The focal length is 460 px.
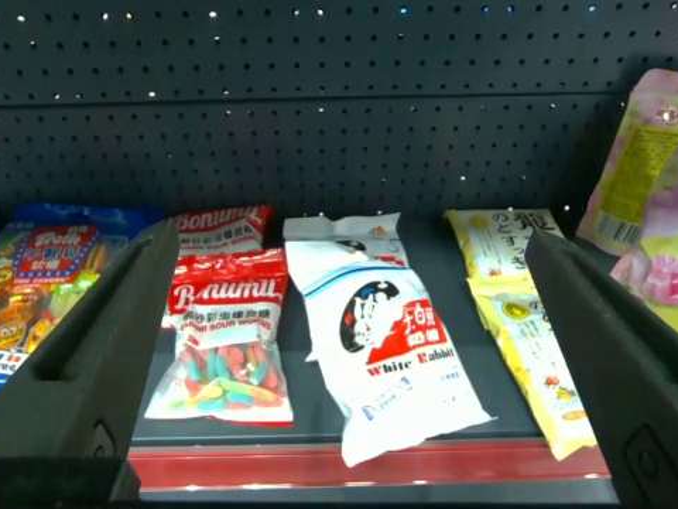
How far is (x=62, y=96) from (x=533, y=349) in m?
0.534

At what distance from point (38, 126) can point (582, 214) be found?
657 millimetres

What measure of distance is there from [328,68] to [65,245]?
340 mm

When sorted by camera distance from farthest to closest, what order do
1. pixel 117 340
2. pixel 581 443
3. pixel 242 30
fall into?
pixel 242 30
pixel 581 443
pixel 117 340

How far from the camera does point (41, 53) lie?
1.416ft

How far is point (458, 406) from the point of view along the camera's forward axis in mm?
402

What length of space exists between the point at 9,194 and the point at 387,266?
46.5 cm

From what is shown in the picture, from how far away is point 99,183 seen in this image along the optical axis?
0.538m

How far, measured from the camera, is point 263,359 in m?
0.425

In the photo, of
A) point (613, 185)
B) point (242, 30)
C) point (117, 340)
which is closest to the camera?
point (117, 340)

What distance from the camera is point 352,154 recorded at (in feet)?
1.750

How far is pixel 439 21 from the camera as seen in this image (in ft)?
1.434

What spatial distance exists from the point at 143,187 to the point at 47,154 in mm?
107

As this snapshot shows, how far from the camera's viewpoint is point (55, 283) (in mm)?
456

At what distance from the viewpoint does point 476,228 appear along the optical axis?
1.872ft

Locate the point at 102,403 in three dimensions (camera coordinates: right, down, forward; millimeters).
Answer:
(-42, 26, 79)

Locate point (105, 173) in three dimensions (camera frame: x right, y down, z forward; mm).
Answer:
(-275, -95, 529)

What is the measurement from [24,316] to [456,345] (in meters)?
0.424

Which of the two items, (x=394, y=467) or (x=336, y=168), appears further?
(x=336, y=168)

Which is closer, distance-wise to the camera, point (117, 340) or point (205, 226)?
point (117, 340)

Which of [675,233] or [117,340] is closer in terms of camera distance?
[117,340]

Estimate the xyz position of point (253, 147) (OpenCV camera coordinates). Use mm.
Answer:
(-97, -120, 519)

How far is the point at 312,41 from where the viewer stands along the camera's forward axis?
0.444 meters
